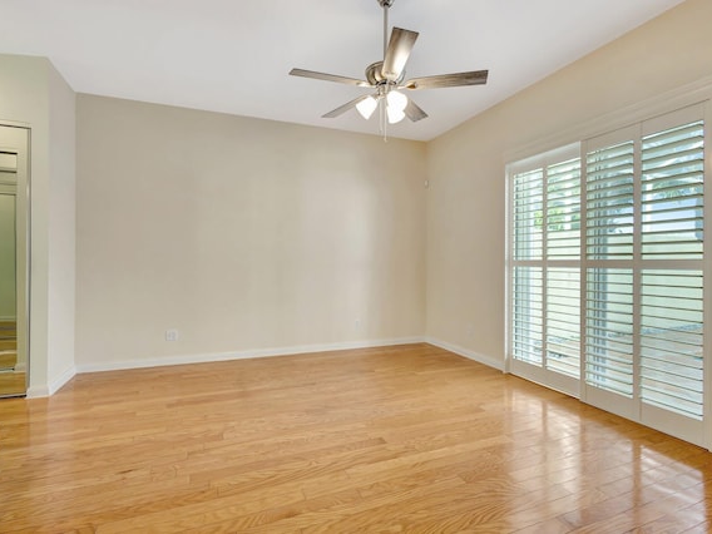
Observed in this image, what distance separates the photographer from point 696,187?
2.31 metres

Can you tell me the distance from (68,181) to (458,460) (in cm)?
415

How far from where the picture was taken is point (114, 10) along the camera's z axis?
2.50 meters

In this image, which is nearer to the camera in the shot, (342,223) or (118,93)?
(118,93)

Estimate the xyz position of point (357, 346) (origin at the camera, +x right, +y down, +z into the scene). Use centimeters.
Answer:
(2, 105, 492)

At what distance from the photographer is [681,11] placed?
2.41m

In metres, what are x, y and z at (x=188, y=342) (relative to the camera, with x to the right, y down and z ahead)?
(-1.89, 0.85, 4.18)

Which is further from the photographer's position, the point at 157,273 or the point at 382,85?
the point at 157,273

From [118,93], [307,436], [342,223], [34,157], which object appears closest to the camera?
[307,436]

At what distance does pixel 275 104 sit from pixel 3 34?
215 cm

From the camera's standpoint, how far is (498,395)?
10.6ft

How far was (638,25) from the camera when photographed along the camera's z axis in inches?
104

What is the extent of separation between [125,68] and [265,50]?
1326 millimetres

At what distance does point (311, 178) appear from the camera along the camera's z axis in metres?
4.68

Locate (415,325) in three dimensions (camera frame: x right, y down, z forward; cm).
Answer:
(84, 83, 527)

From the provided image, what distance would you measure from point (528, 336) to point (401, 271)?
1.96 meters

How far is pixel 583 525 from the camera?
1.63 meters

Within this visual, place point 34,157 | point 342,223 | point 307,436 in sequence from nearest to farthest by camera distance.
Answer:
point 307,436 < point 34,157 < point 342,223

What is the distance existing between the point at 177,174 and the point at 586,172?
400 cm

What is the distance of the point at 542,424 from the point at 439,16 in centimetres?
294

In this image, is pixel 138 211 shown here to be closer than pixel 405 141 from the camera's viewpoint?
Yes

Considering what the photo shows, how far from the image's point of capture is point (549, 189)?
3.40m

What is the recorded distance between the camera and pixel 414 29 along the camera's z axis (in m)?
2.69
